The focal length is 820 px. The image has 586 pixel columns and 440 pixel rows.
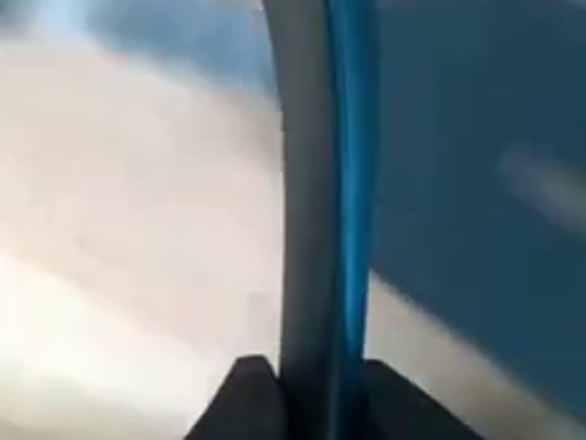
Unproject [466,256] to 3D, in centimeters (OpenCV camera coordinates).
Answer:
(3.6, 0.8, 17.5)

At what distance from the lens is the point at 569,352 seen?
0.583 ft

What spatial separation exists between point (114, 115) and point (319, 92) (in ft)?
0.335

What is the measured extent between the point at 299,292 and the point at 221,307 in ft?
0.321

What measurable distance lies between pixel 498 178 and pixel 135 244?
0.271 feet

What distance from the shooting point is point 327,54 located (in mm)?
89

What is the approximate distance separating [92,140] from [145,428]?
0.244 ft

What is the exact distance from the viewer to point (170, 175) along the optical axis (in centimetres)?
18.4

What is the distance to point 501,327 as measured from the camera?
179mm

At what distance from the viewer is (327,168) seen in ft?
0.301

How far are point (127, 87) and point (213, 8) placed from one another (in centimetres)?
2.6

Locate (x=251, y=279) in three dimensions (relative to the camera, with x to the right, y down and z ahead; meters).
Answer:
(-0.010, 0.014, 0.187)

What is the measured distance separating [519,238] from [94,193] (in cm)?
9.5

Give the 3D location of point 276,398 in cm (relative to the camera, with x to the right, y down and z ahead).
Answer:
(-0.2, 2.0, 9.0)

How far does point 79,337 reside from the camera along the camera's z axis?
0.202m

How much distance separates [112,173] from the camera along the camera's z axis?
0.187 m

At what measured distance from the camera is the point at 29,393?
210mm

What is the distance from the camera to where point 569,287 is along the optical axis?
17.3cm
